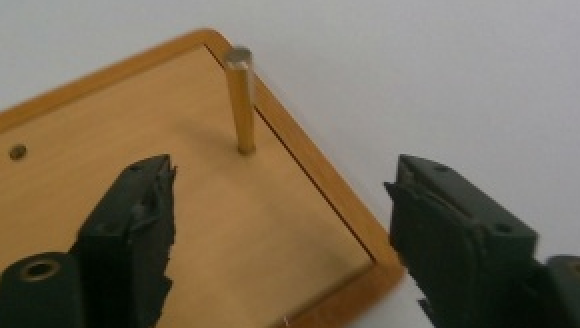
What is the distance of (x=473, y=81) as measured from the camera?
0.650 ft

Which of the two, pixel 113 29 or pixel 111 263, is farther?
pixel 113 29

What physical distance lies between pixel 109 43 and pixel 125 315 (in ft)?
0.531

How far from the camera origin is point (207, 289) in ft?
0.456

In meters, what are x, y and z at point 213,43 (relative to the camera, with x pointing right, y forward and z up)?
(-0.035, 0.193, 0.054)

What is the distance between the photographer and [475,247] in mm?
73

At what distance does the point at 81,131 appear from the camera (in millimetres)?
163

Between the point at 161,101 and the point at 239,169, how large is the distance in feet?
0.149

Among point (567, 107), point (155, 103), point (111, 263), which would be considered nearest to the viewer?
point (111, 263)

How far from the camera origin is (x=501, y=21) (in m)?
0.220

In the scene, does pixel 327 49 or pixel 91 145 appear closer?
pixel 91 145

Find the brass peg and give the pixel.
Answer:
(241, 99)

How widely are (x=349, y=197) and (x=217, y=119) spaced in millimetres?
60

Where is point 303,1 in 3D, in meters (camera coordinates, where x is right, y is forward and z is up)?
(0.006, 0.218, 0.081)

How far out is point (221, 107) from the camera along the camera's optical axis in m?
0.175

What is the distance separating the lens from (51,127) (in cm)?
16.3

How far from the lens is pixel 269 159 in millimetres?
164

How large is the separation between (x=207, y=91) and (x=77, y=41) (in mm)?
72
